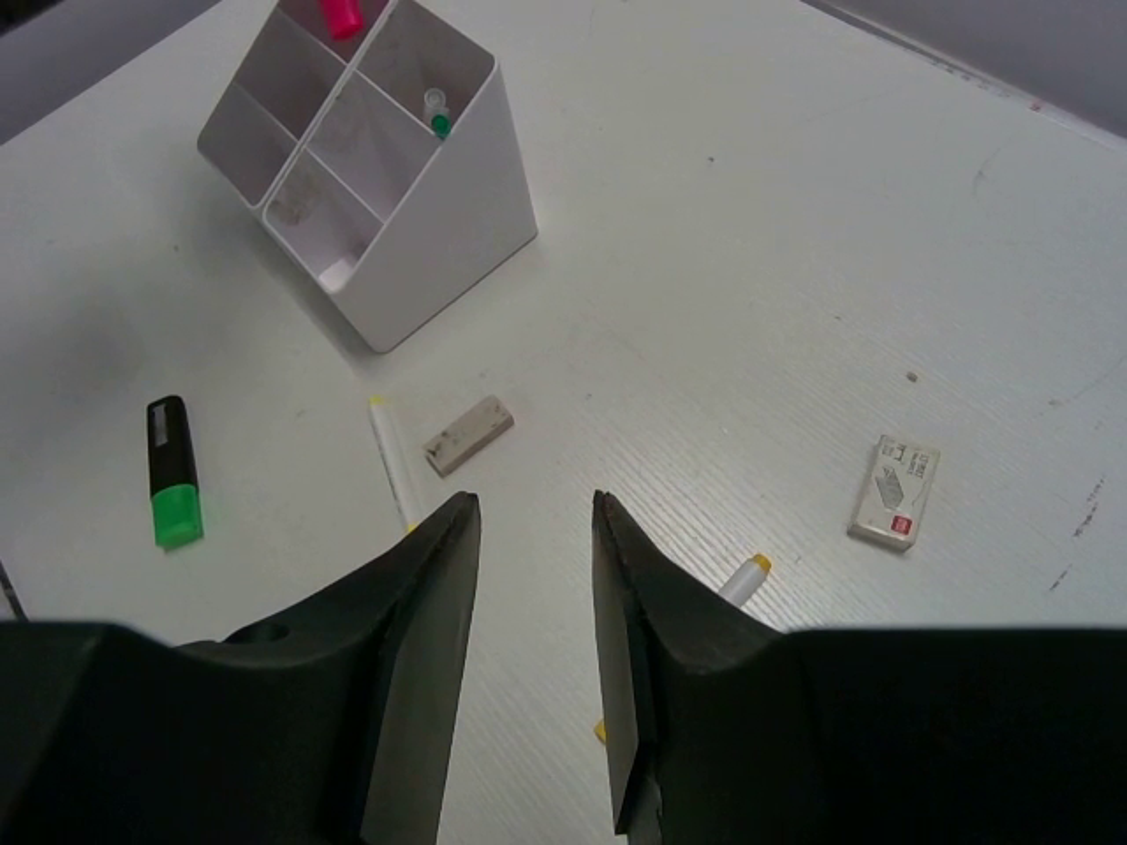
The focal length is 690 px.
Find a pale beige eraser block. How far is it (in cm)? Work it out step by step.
Pixel: (486, 421)
Endpoints: (430, 464), (504, 407)
Size in the image = sqrt((504 - 430)**2 + (464 - 407)**2) = 93 px
Physical size ~ 5.5 cm
Depth = focal length * physical size / size in the image = 690 * 5.5 / 93 = 40.8 cm
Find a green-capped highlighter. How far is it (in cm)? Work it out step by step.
Pixel: (173, 484)
Endpoints: (149, 475), (195, 470)
Size in the image = sqrt((195 - 149)**2 + (475 - 470)**2) = 46 px
Physical size ~ 2.7 cm
Depth = focal length * physical size / size in the image = 690 * 2.7 / 46 = 40.5 cm
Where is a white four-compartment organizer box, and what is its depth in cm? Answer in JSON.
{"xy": [284, 141], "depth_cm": 44.9}
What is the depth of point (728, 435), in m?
0.397
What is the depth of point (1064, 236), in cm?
41.8
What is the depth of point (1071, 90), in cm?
47.6
